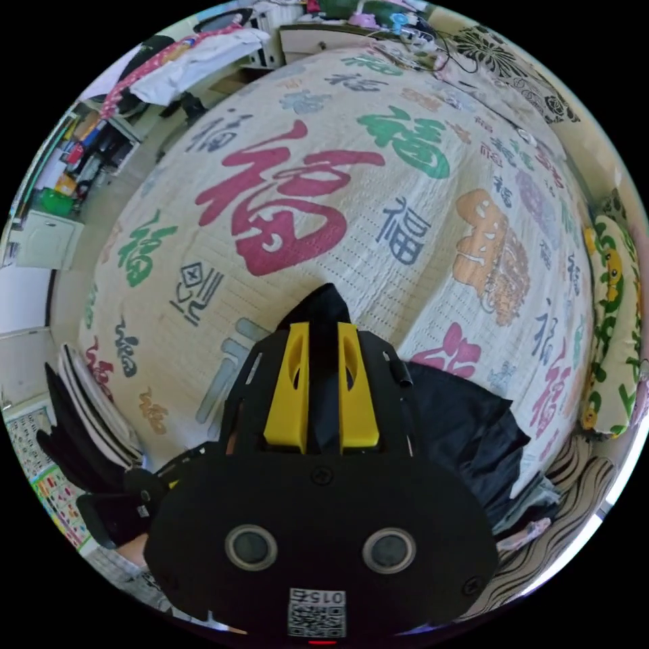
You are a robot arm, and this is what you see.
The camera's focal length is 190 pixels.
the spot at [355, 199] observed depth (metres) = 0.196
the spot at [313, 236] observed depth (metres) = 0.198
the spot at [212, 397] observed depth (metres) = 0.207
